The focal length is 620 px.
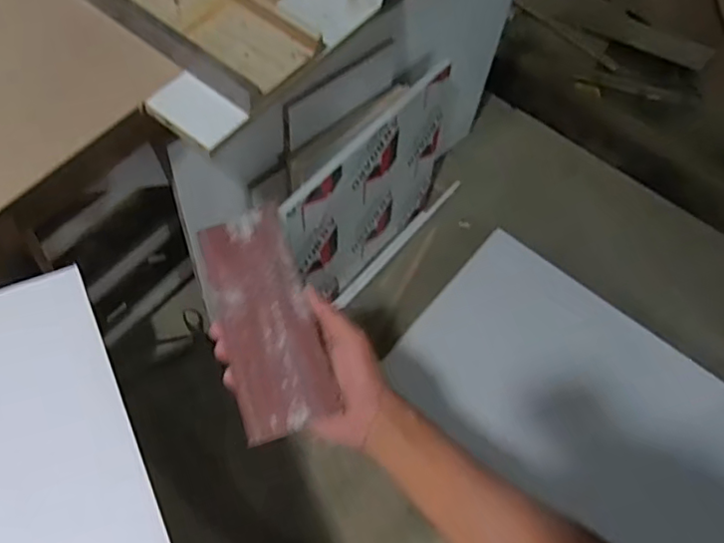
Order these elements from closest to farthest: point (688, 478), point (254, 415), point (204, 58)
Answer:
point (254, 415)
point (204, 58)
point (688, 478)

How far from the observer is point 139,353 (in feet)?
5.088

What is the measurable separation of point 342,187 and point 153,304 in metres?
0.598

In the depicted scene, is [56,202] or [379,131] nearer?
[56,202]

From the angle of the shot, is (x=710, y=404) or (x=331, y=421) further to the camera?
(x=710, y=404)

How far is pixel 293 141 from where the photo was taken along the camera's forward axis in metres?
1.261

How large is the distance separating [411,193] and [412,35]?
48.2 cm

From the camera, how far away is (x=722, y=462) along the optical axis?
1.601m

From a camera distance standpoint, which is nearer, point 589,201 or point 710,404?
point 710,404

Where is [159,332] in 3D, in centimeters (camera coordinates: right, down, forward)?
(-53.0, 15.8, 155.3)

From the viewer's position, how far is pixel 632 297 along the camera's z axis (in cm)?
191.5

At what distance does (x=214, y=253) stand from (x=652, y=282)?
1.645m

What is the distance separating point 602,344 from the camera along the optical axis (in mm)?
1688

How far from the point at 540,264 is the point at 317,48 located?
1.089 meters

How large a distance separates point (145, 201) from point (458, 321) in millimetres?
876

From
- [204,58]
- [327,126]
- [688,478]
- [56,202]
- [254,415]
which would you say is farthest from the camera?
[688,478]

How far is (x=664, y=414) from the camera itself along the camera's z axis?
163.7 cm

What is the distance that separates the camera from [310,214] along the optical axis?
1.271 meters

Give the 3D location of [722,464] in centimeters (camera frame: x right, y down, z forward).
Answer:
(84.8, 46.2, 159.9)

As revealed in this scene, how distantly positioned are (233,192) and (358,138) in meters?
0.297

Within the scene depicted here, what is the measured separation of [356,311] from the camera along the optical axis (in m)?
1.627

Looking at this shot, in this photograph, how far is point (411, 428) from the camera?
0.490 meters

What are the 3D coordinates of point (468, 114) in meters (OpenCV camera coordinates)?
(0.328, -0.501, 2.033)
